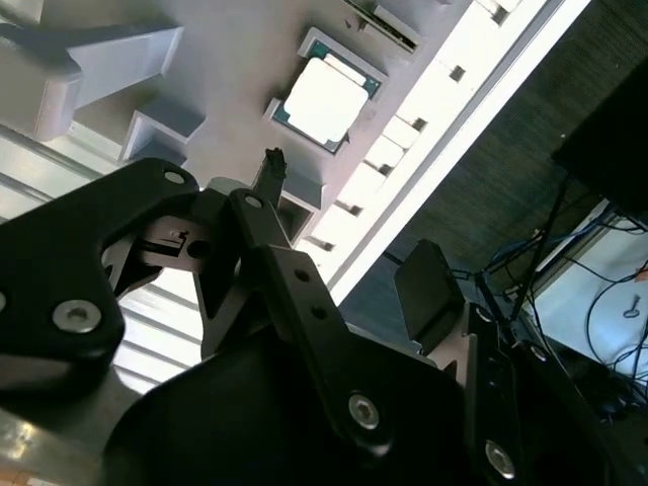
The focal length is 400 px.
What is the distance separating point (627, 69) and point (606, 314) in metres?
0.740

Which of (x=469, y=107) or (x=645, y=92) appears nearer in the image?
(x=469, y=107)

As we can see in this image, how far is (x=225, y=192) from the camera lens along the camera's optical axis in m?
0.120

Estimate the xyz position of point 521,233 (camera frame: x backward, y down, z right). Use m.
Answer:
(-1.265, -0.021, 0.632)

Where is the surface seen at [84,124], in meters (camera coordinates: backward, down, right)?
(-0.277, -0.081, -0.166)

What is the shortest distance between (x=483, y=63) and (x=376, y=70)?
0.074m

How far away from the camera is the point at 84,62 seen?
0.154 metres

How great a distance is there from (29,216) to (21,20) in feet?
0.836

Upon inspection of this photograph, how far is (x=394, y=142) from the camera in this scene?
0.287 metres

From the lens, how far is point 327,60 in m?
0.240

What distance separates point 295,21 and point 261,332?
21.9cm

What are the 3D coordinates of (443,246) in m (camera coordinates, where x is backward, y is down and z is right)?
(-1.294, 0.021, 0.391)

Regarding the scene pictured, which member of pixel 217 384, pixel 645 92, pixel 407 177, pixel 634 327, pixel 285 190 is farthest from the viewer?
pixel 634 327

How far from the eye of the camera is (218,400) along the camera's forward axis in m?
0.064

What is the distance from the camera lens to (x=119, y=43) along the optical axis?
0.177m

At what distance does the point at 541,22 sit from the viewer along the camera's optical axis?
245 mm

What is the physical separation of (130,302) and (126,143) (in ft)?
0.592

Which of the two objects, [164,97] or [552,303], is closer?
[164,97]

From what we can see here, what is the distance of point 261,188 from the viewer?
0.131 m

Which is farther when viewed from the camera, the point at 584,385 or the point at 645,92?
the point at 584,385

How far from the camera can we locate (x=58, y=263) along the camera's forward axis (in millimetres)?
68

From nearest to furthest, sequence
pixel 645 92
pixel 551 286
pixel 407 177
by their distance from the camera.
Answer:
pixel 407 177 < pixel 645 92 < pixel 551 286

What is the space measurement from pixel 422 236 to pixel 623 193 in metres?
0.534
